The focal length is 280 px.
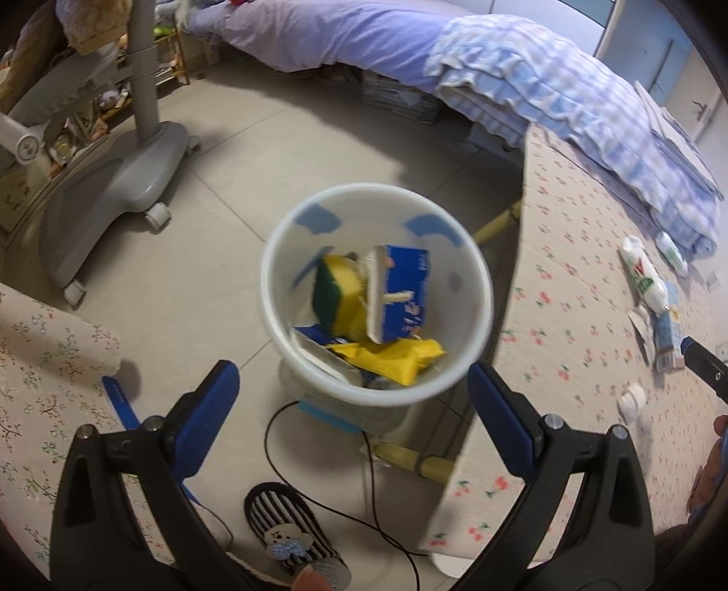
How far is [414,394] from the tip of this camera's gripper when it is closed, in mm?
69

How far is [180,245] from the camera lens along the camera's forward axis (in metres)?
0.549

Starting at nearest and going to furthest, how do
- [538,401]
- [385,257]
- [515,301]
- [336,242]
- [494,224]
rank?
[538,401], [515,301], [385,257], [336,242], [494,224]

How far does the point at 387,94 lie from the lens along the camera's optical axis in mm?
761

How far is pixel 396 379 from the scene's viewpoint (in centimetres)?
21.2

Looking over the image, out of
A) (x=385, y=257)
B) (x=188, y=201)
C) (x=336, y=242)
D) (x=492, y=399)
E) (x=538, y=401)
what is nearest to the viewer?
(x=492, y=399)

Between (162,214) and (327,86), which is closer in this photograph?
(162,214)

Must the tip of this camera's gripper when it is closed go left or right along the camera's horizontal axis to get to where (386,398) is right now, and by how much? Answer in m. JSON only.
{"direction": "right", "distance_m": 0.021}

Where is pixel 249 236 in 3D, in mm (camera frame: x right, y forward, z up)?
(-225, 572, 109)

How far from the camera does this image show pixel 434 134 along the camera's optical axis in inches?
31.49

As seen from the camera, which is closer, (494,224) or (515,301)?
(515,301)

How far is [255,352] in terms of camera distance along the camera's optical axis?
0.470m

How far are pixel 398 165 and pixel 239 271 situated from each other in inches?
19.46

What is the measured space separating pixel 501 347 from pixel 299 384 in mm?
247

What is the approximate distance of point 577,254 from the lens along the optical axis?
0.233 metres

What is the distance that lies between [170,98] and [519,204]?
1.459 meters

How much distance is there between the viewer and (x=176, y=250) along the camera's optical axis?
1.782ft

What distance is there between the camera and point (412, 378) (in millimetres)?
206

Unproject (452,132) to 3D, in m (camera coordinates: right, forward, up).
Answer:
(0.346, 0.820, 0.532)

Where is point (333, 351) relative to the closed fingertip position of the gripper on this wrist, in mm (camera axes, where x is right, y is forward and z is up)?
(-20, 154, -33)

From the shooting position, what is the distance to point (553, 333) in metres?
0.190

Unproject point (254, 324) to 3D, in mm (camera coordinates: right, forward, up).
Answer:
(-182, 491, -70)

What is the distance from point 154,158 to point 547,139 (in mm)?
861

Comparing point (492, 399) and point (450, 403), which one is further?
point (450, 403)

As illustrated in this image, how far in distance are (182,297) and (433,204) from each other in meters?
0.504

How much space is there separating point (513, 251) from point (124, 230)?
1.013m

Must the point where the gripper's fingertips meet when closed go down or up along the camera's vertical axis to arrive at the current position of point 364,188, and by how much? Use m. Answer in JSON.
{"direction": "up", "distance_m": 0.122}
